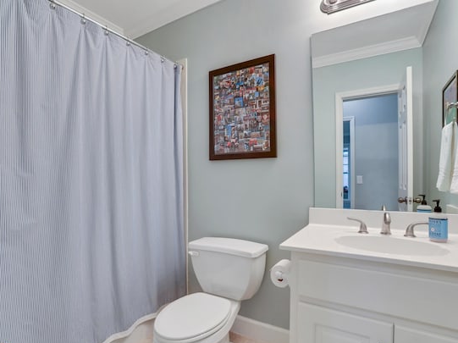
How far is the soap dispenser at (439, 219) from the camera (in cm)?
109.4
